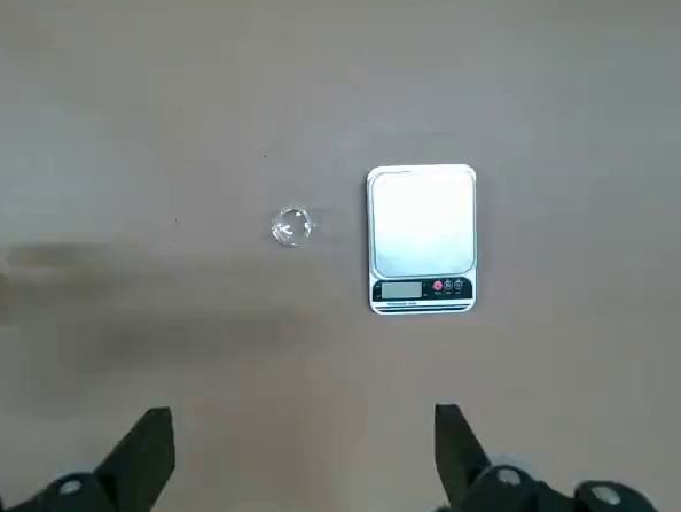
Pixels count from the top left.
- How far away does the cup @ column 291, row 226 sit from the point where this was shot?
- around 623 mm
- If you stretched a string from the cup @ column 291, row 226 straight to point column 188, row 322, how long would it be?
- around 203 mm
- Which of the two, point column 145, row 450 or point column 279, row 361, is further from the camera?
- point column 279, row 361
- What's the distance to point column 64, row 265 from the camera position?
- around 621 mm
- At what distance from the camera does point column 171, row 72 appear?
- around 594 mm
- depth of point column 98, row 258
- around 621 mm
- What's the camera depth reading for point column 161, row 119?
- around 601 mm
